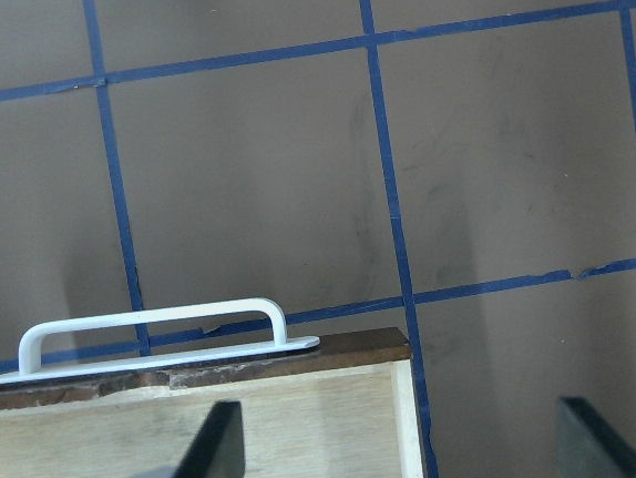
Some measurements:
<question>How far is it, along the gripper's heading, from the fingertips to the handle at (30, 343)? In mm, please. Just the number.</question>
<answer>158</answer>
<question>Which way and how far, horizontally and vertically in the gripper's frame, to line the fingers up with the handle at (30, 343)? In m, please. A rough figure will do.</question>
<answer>left: 0.22; down: 0.03</answer>
